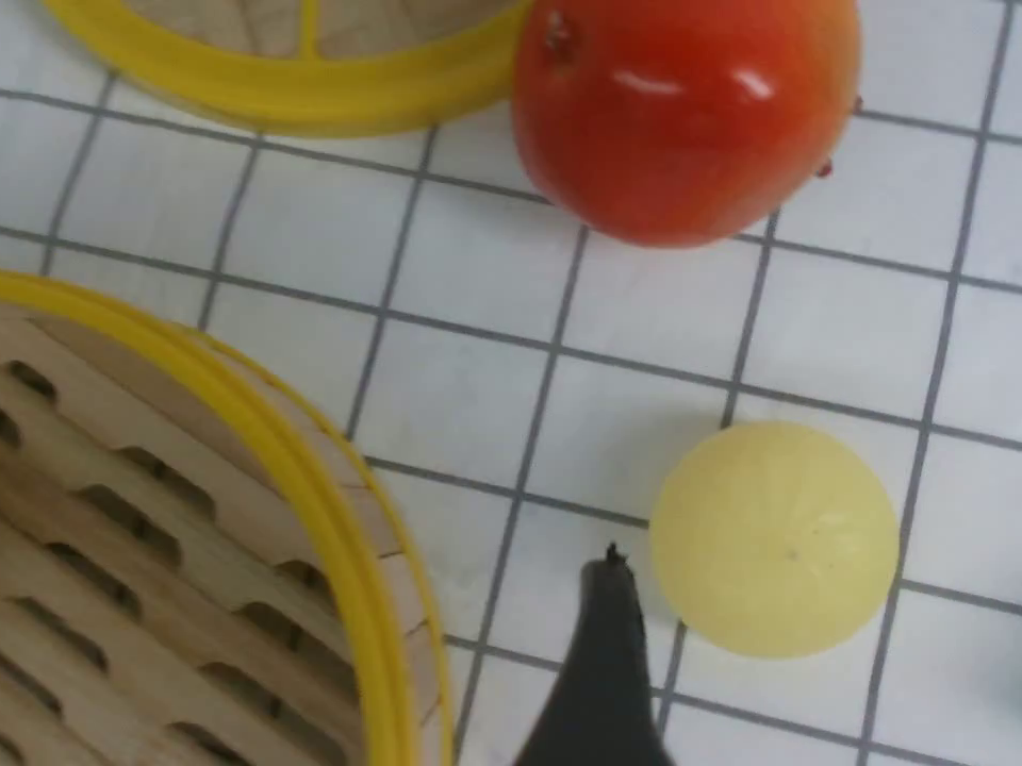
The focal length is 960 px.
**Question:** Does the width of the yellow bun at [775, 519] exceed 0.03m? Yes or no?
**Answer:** Yes

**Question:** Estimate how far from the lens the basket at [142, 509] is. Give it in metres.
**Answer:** The picture puts the basket at [142, 509] at a depth of 0.238m.

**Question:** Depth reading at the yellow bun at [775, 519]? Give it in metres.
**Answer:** The yellow bun at [775, 519] appears at a camera distance of 0.212m.

